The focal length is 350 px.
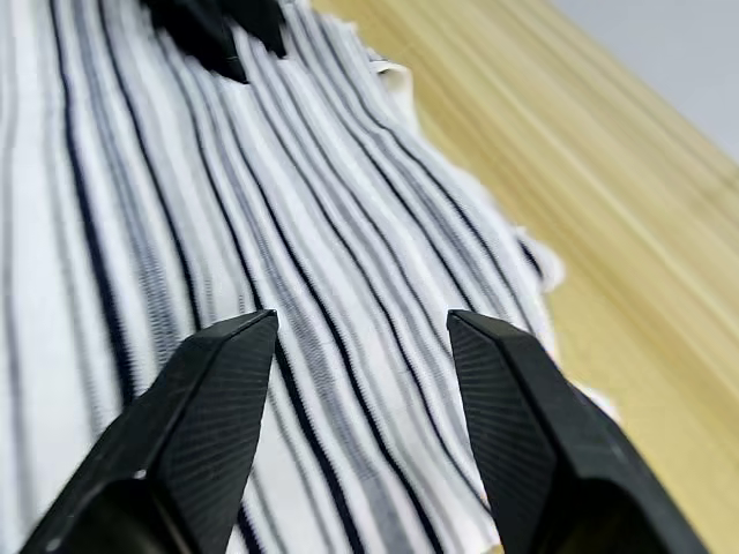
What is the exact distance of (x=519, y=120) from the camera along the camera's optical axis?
291mm

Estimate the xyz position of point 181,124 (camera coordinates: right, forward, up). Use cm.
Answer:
(-7.9, 14.7, 7.3)

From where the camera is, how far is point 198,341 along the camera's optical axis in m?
0.072

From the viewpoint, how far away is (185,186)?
133 mm

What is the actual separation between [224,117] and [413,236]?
0.331 ft

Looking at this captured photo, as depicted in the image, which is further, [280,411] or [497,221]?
[497,221]

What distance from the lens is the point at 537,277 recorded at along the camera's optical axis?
175 millimetres

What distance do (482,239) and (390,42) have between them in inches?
8.23

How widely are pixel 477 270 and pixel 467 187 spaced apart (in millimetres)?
56

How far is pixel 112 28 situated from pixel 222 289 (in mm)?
150

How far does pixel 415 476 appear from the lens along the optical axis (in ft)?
0.360

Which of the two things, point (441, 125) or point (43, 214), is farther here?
point (441, 125)

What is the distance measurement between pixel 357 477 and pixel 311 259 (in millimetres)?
78

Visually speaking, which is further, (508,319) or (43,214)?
(508,319)

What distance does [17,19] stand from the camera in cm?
14.6

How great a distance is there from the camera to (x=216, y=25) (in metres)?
0.159

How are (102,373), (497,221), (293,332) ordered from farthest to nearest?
(497,221) → (293,332) → (102,373)

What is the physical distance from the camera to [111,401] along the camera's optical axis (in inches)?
3.54

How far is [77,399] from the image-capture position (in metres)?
0.088

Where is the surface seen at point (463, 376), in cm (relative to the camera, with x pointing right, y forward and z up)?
(2.6, 9.8, -2.2)

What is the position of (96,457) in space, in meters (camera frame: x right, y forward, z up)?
(-0.041, 0.053, -0.024)

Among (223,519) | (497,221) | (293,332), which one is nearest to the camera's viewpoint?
(223,519)

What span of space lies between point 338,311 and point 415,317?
0.102ft
